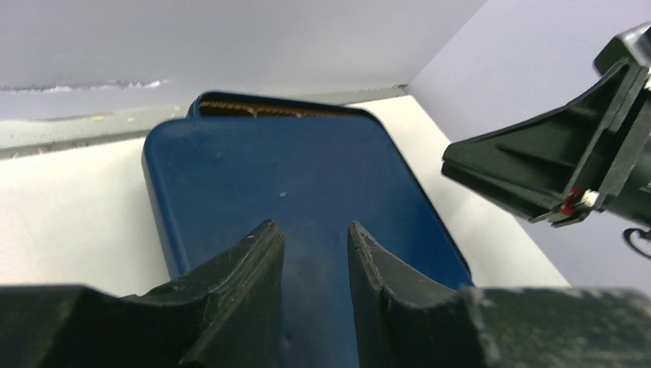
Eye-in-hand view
Prompt: In this image, how far are the gripper's fingertips from the dark blue gridded box at [312, 172]? Round it.
Response: 7 centimeters

